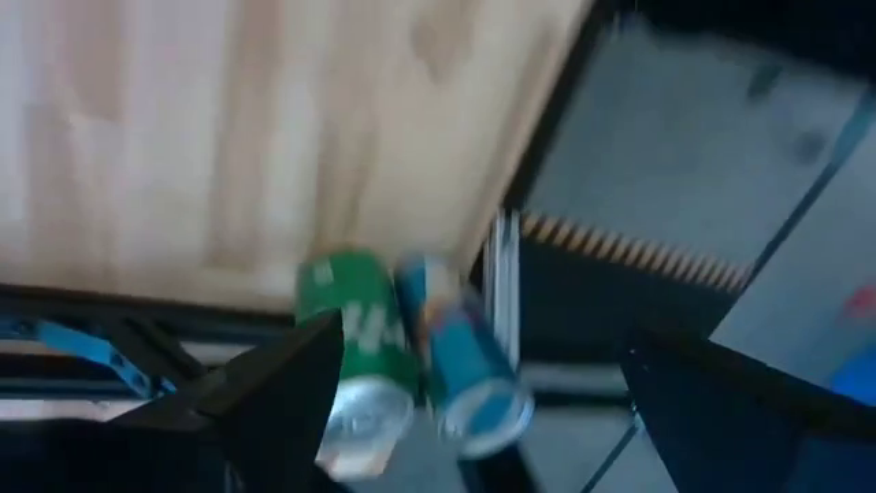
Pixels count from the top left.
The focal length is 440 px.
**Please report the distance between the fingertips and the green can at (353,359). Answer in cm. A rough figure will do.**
13 centimetres

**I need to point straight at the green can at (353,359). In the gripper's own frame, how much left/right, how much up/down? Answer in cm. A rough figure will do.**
left by 6 centimetres / down by 7 centimetres

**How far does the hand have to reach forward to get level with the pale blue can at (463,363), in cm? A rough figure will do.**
10 centimetres

